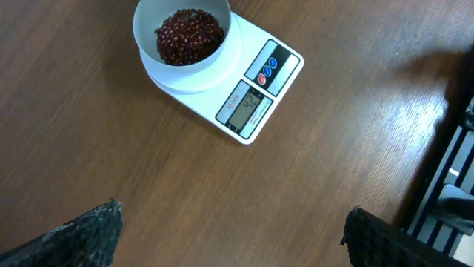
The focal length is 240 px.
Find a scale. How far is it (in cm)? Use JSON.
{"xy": [232, 92], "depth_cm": 33.8}
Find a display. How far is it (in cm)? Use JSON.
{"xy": [249, 104], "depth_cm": 33.8}
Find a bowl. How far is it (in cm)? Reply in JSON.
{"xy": [149, 24], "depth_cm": 31.6}
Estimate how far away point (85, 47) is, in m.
0.39
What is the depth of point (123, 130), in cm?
36.1
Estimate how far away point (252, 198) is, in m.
0.34
